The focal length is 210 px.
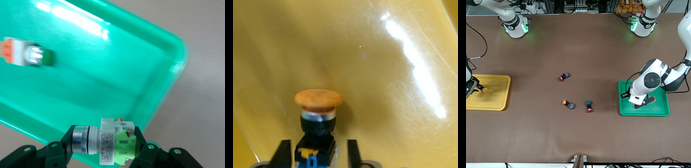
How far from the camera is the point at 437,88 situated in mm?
173

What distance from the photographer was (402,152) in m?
0.19

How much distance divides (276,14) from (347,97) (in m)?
0.10

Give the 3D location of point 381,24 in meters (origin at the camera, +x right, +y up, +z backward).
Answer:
(0.029, 0.049, -0.170)

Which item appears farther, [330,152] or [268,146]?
[268,146]

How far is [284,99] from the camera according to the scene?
191 mm

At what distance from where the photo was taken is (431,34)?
0.546 ft

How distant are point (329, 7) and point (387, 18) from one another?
0.05m

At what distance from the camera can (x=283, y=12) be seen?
17.7 centimetres

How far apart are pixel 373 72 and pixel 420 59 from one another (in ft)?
0.13

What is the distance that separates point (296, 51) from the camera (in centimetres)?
18.2

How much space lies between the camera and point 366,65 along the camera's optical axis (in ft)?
0.58

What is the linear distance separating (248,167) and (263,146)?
0.074ft

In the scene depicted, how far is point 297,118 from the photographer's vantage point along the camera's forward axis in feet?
0.63

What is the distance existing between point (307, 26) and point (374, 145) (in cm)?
12.0

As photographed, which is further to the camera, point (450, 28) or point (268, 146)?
point (268, 146)

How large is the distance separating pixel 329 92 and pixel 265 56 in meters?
0.07

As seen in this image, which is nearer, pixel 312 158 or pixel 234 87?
pixel 312 158

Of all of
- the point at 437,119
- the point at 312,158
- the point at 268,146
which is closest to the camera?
the point at 312,158

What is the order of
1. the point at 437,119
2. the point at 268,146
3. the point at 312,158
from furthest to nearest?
the point at 268,146 > the point at 437,119 > the point at 312,158

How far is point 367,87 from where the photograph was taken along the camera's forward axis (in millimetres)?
180

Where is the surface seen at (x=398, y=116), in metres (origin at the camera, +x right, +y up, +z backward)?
(0.044, -0.027, -0.181)

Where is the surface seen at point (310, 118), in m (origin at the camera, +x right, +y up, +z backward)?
(-0.027, -0.026, -0.159)
